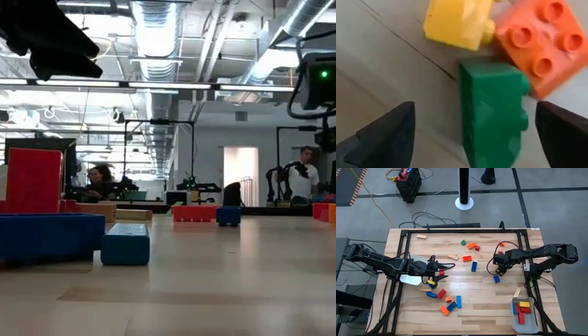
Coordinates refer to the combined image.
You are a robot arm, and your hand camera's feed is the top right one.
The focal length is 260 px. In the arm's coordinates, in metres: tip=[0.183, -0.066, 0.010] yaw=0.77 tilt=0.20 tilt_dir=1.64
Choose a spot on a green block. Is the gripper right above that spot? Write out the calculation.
Green block: pixel (492, 119)
Spot straight below the gripper: (480, 112)
Gap right in the picture: about 0.002 m
Gap up in the picture: about 0.002 m
Picture right, in the arm's axes = (cos(yaw), sin(yaw)) = (cos(0.77), sin(0.77)) = (0.718, 0.696)
Picture up, in the arm's axes = (-sin(yaw), cos(yaw)) = (-0.696, 0.718)
Move = gap right * picture right + gap up * picture up = 0.002 * (0.718, 0.696) + 0.002 * (-0.696, 0.718) = (0.000, 0.003) m
New position = tip + move = (0.183, -0.066) + (0.000, 0.003) = (0.183, -0.063) m
Distance to move = sqrt(0.000^2 + 0.003^2) = 0.003 m
Lined up (within 0.02 m)? 0.003 < 0.02, so yes
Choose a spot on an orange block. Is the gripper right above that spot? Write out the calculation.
Orange block: pixel (545, 37)
Spot straight below the gripper: (480, 112)
Gap right in the picture: about 0.026 m
Gap up in the picture: about 0.032 m
Picture right, in the arm's axes = (cos(yaw), sin(yaw)) = (cos(0.77), sin(0.77)) = (0.718, 0.696)
Picture up, in the arm's axes = (-sin(yaw), cos(yaw)) = (-0.696, 0.718)
Move = gap right * picture right + gap up * picture up = 0.026 * (0.718, 0.696) + 0.032 * (-0.696, 0.718) = (-0.004, 0.041) m
New position = tip + move = (0.183, -0.066) + (-0.004, 0.041) = (0.179, -0.025) m
Distance to move = sqrt((-0.004)^2 + 0.041^2) = 0.041 m
Lined up (within 0.02 m)? 0.041 >= 0.02, so no
